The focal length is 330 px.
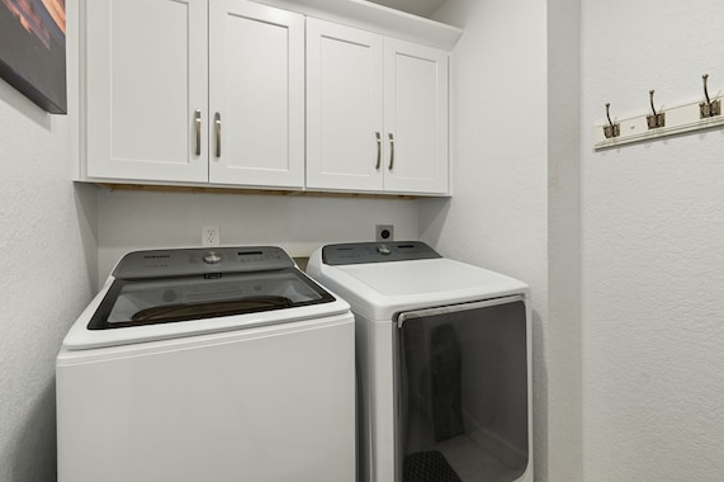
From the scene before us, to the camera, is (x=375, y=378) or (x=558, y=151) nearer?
(x=375, y=378)

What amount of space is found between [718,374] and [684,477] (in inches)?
16.6

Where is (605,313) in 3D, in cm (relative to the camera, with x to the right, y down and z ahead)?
(107, 32, 148)

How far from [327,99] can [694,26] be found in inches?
56.0

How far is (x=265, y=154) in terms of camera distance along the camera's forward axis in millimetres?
1503

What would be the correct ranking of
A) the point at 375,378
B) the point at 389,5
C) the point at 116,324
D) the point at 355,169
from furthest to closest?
the point at 389,5, the point at 355,169, the point at 375,378, the point at 116,324

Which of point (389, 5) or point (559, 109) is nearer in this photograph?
point (559, 109)

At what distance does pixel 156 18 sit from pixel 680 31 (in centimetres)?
199

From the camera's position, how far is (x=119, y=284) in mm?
1209

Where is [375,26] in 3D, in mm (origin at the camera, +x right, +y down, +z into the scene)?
(72, -1119, 1707)

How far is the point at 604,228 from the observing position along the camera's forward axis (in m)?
1.47

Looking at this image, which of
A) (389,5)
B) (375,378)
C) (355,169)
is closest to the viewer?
(375,378)

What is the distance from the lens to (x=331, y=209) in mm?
2001

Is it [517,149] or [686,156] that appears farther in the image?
[517,149]

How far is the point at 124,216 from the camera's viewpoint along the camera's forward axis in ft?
5.16

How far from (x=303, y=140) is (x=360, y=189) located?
377mm

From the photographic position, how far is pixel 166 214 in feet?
5.39

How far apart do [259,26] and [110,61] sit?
606mm

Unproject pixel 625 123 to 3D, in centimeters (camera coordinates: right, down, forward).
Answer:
(109, -49, 137)

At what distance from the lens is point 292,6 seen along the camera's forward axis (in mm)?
1518

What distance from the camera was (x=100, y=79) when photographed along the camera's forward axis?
4.04 feet

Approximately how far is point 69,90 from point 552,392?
7.38ft

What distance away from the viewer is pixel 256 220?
1.82 meters
